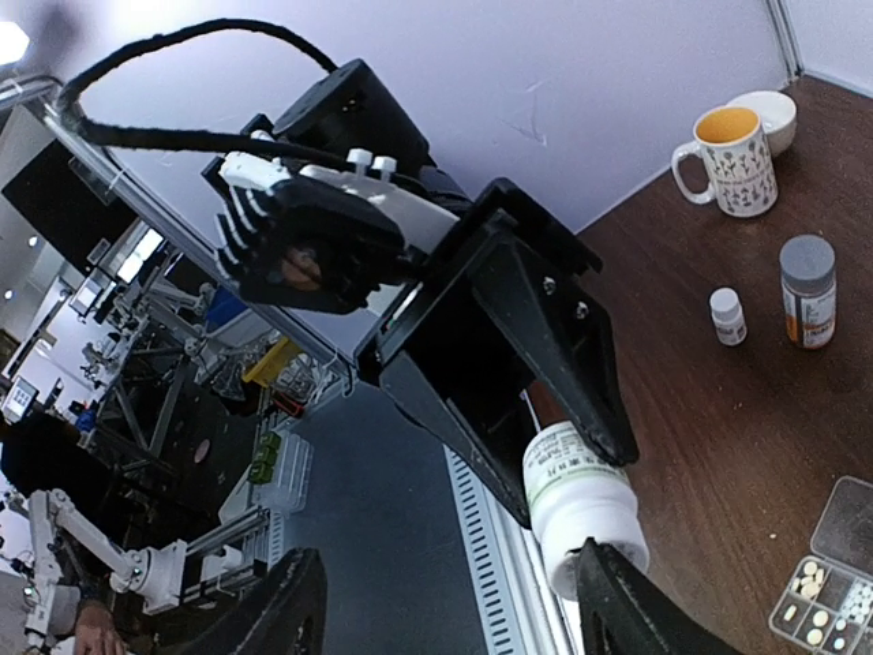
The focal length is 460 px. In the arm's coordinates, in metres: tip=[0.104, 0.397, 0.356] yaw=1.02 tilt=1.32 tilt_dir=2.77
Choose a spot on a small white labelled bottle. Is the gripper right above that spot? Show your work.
Small white labelled bottle: pixel (580, 497)
Going straight down, the gripper lands at: (693, 645)
Error right in the image ≈ 0.025 m, ignoring height (the point only appears left of the landing spot because of the viewpoint)
Error up in the image ≈ 0.018 m
Image right, in the arm's axes = (cos(yaw), sin(yaw)) = (cos(1.02), sin(1.02)) = (0.523, 0.852)
Image up, in the arm's axes = (-sin(yaw), cos(yaw)) = (-0.852, 0.523)
Move = error right × image right + error up × image up = 0.025 × (0.523, 0.852) + 0.018 × (-0.852, 0.523) = (-0.002, 0.031) m
Target = tip + move = (0.104, 0.397) + (-0.002, 0.031) = (0.102, 0.428) m
Length of the move = √((-0.002)² + 0.031²) = 0.031 m
Lined up (within 0.02 m)? 0.031 ≥ 0.02, so no
